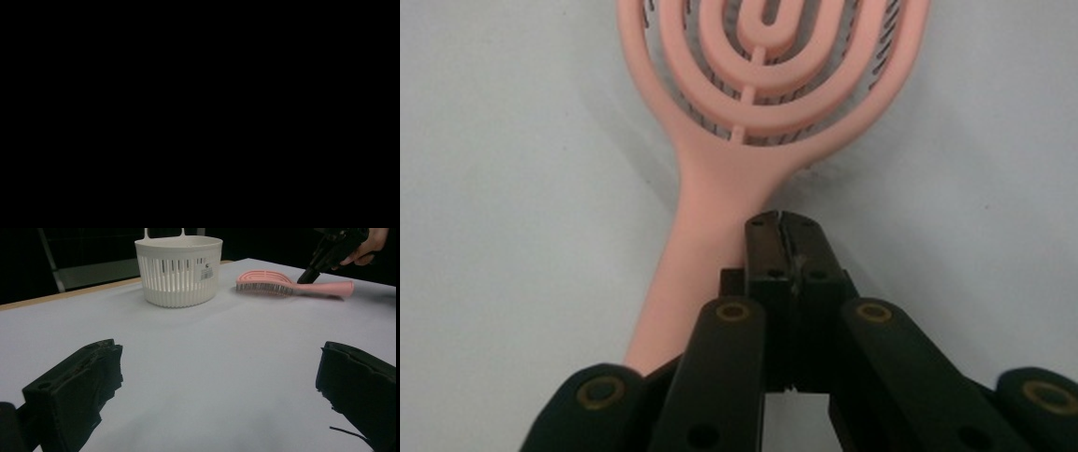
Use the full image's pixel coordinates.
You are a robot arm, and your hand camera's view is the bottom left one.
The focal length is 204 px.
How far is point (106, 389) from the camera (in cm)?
8.0
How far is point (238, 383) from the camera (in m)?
0.21
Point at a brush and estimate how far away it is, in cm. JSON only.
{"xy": [280, 285], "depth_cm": 41.0}
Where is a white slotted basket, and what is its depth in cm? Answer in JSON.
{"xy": [179, 270], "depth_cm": 32.2}
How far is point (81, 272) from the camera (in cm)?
161.5
